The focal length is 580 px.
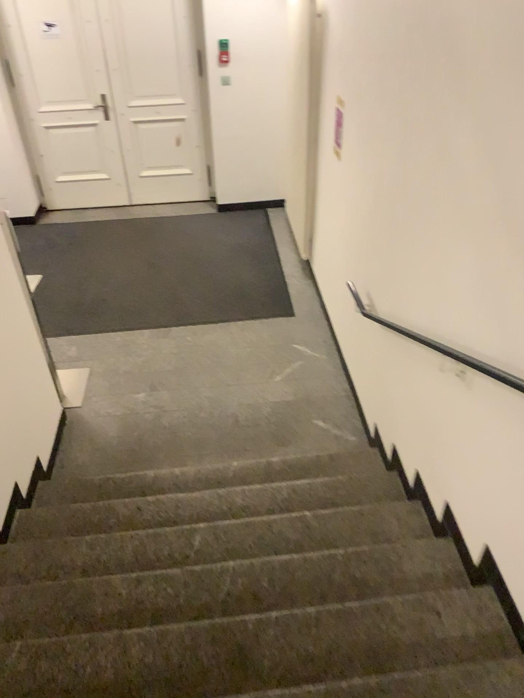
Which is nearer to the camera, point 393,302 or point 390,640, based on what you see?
point 390,640

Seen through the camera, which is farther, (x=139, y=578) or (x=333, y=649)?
(x=139, y=578)

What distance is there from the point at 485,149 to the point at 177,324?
10.3ft

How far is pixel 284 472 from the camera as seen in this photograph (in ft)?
10.4

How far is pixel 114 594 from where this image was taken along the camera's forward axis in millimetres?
2197

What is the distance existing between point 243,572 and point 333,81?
2.93 meters

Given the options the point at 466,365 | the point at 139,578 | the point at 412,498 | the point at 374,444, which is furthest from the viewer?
the point at 374,444

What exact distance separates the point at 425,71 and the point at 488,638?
1.98 m

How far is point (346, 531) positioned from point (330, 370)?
1688 millimetres

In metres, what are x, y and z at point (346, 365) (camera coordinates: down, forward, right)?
(0.16, 3.85, 0.57)

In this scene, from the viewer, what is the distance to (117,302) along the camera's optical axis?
4812 mm

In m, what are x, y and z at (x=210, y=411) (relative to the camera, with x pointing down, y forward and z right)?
(0.46, 3.79, -0.33)

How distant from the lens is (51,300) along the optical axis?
4.81 meters

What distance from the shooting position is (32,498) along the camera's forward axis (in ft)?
9.91

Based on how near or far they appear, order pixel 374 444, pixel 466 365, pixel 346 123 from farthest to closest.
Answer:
1. pixel 374 444
2. pixel 346 123
3. pixel 466 365

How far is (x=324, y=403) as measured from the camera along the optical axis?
3.82 meters

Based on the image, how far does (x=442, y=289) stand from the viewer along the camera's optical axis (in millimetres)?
2189

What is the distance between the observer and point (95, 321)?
15.0 ft

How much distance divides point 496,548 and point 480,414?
44 centimetres

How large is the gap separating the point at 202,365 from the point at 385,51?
93.6 inches

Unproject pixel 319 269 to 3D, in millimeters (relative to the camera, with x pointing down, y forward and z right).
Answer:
(-578, 4660, 471)

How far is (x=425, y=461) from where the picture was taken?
249cm

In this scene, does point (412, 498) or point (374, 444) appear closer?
point (412, 498)
